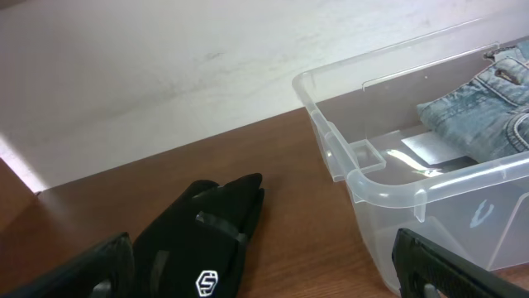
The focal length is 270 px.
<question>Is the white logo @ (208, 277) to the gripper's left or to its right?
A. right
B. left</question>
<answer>B. left</answer>
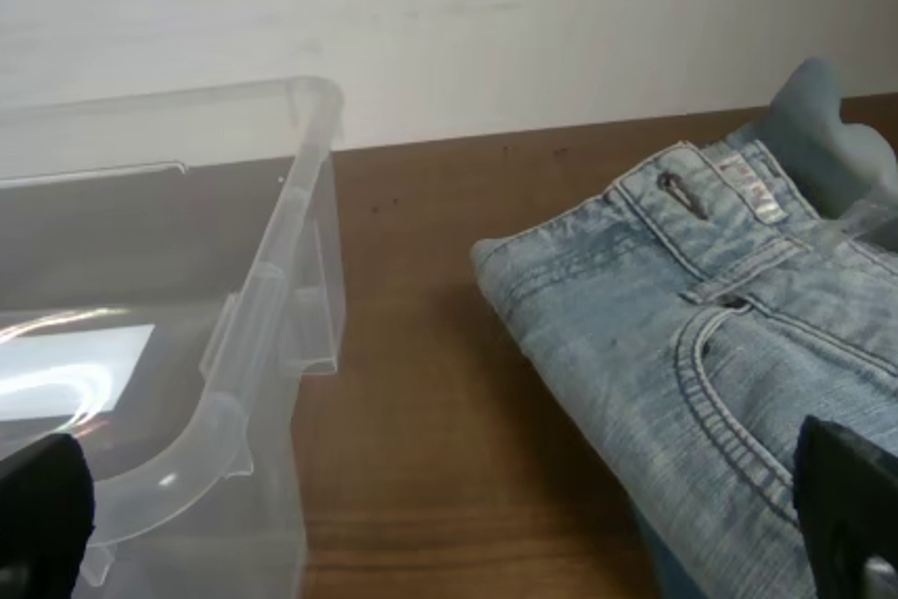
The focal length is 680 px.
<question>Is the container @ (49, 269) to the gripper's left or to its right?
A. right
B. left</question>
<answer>B. left</answer>
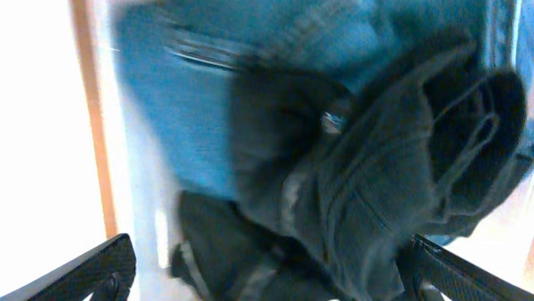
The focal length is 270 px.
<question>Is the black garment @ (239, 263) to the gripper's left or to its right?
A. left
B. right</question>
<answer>A. left</answer>
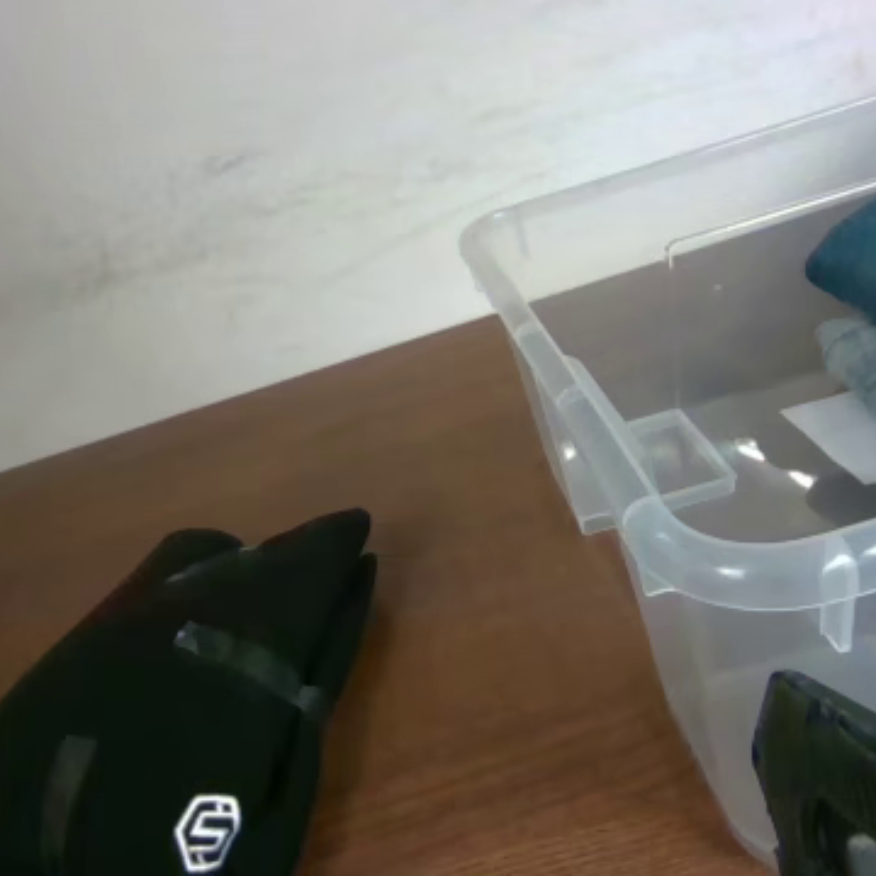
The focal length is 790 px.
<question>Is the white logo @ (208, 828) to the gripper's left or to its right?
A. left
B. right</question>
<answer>A. left</answer>
